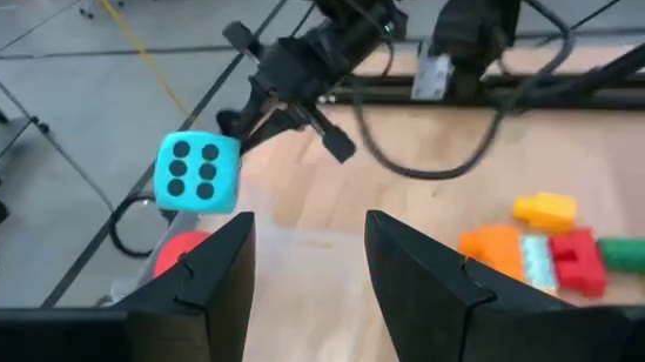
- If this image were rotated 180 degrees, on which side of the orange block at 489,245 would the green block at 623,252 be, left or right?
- left
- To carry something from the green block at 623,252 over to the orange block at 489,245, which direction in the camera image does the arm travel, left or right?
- left
